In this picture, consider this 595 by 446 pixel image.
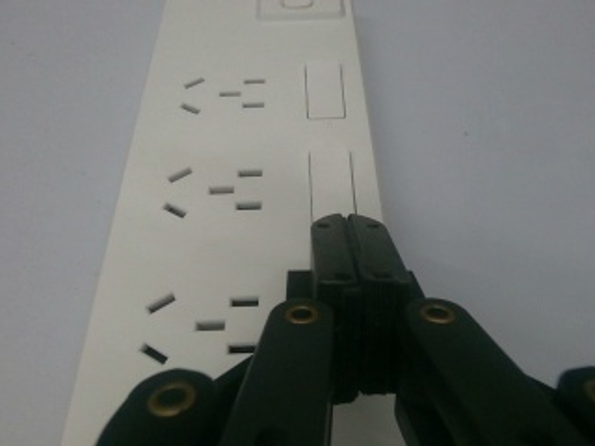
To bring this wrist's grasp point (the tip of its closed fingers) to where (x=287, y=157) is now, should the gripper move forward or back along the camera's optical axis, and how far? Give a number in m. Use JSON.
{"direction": "forward", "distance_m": 0.023}

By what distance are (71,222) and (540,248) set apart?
17.3cm

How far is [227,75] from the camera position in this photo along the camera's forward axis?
15.5 centimetres

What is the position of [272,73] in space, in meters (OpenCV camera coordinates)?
(-0.010, -0.058, 0.155)

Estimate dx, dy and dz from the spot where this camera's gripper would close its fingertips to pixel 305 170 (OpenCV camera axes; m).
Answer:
(-0.007, -0.026, 0.020)

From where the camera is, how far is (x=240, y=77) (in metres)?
0.15

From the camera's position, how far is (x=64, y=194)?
0.522ft

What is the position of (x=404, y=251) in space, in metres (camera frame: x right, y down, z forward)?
(0.038, 0.010, 0.143)

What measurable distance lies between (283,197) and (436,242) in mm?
59

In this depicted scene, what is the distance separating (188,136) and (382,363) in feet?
0.33

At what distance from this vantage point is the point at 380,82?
185 mm

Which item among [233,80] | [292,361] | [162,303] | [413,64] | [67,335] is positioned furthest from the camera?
[413,64]

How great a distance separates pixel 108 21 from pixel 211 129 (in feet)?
0.40

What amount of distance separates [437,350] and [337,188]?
7.4 cm

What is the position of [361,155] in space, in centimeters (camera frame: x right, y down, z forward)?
(2.2, -2.3, 13.5)

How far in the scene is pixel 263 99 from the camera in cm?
14.9

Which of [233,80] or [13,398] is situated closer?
[13,398]

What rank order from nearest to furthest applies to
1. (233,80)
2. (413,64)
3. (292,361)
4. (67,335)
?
(292,361) → (67,335) → (233,80) → (413,64)

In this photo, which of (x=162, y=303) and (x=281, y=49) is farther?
(x=281, y=49)

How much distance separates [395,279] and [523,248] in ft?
0.30

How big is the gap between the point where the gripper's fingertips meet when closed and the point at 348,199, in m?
0.02

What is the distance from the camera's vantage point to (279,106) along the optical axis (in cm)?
14.6

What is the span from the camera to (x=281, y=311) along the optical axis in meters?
0.07

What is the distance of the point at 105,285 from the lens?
11.5cm

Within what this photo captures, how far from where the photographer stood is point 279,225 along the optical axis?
0.402 ft

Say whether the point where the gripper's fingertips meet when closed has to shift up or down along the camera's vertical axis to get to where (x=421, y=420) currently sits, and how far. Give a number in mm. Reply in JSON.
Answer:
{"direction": "down", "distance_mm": 25}

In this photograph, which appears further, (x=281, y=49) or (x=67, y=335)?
(x=281, y=49)
